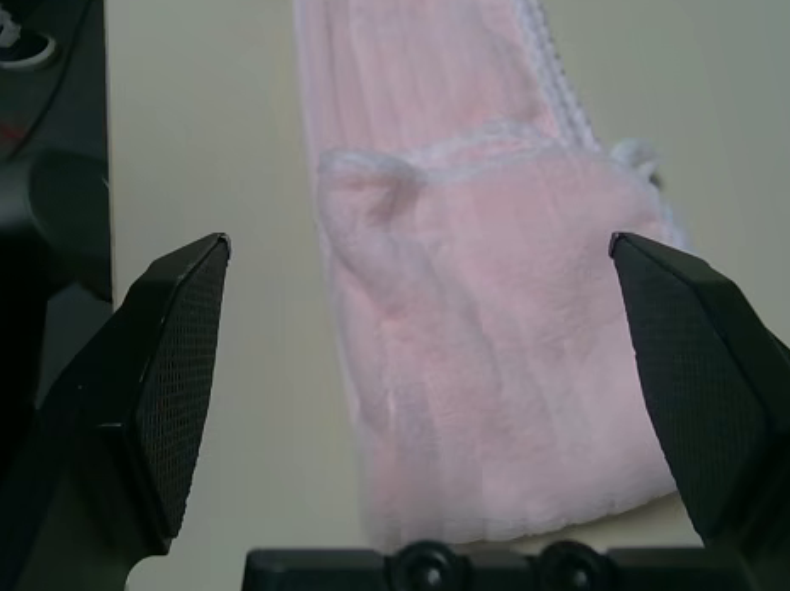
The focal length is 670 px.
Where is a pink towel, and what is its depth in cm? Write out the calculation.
Pixel: (473, 201)
Edges: (319, 208), (629, 158)
Size in pixels = √((629 − 319)² + (208 − 158)²) = 314 px
Physical size ≈ 13.0 cm
Depth = focal length × physical size ÷ size in pixels = 670 × 13.0 ÷ 314 = 27.7 cm
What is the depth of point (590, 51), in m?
0.32
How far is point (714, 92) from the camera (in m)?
0.30
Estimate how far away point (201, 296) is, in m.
0.12
